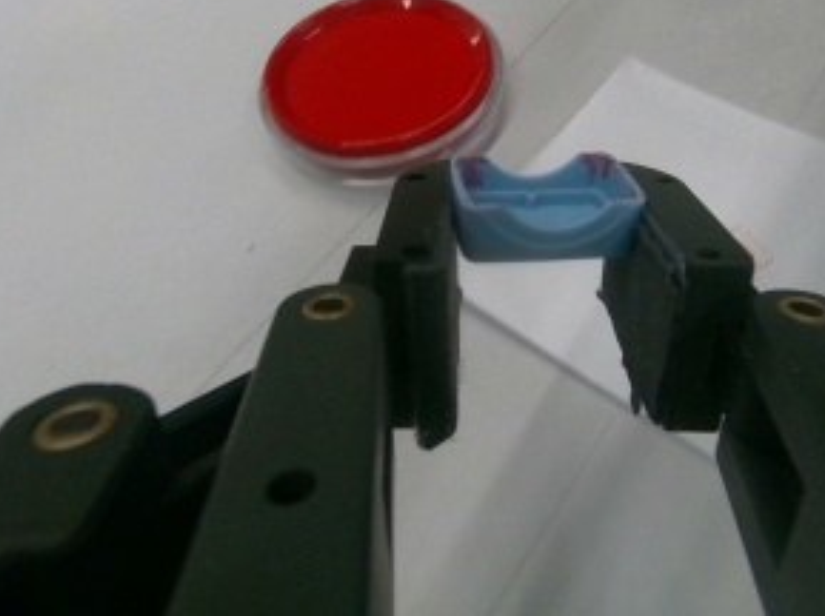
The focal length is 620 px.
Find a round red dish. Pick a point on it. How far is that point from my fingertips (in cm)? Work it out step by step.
Where the fingertips would meet: pixel (518, 247), depth ≈ 10.8 cm
Round red dish: pixel (383, 67), depth ≈ 20.3 cm
Forward = object depth − fingertip depth = 20.3 − 10.8 = 9.5 cm
Right of the fingertips ≈ -4.0 cm
Down from the fingertips ≈ -6.4 cm
Straight-line distance = √(forward² + right² + down²) = √(9.5² + (-4.0)² + (-6.4)²) = 12.1 cm
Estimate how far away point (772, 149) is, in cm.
18.9
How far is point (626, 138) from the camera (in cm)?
19.5
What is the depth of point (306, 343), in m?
0.067
